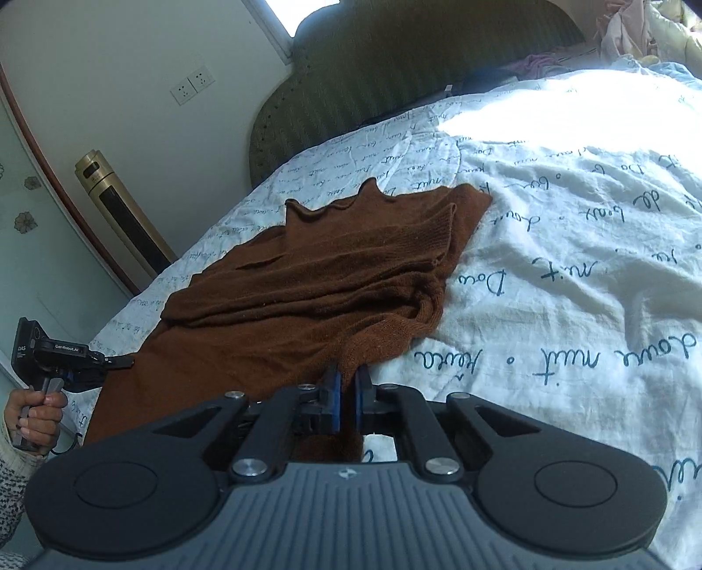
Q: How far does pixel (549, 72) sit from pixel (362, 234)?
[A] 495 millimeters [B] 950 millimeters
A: B
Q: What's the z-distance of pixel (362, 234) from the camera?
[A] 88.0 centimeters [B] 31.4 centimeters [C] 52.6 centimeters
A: B
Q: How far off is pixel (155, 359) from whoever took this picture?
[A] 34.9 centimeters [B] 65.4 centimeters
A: A
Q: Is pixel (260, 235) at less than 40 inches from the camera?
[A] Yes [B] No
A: A
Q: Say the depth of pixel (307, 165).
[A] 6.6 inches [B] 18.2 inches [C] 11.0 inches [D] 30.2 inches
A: D
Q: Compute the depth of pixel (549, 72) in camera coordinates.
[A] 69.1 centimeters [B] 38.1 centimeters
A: A
